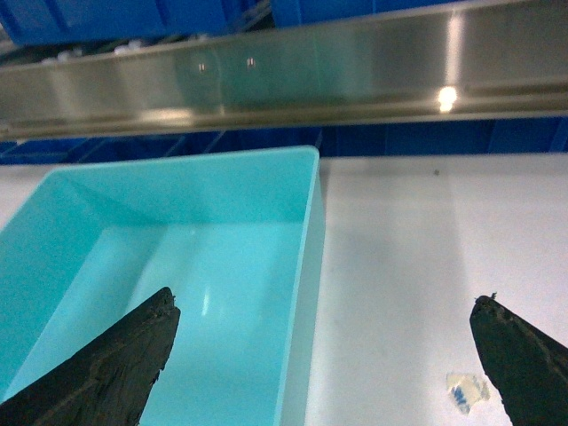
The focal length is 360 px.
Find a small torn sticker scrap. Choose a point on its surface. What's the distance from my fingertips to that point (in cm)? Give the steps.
Where the fingertips would meet: at (322, 300), depth: about 10.1 cm
Small torn sticker scrap: at (466, 390), depth: about 26.9 cm
Ahead = object depth - fingertip depth = 26.9 - 10.1 = 16.8 cm
Right of the fingertips: about 12.4 cm
Down from the fingertips: about 10.7 cm
Straight-line distance = sqrt(ahead^2 + right^2 + down^2) = sqrt(16.8^2 + 12.4^2 + 10.7^2) = 23.5 cm
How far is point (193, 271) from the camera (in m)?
0.394
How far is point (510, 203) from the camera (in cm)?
37.5
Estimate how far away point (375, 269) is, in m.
0.353
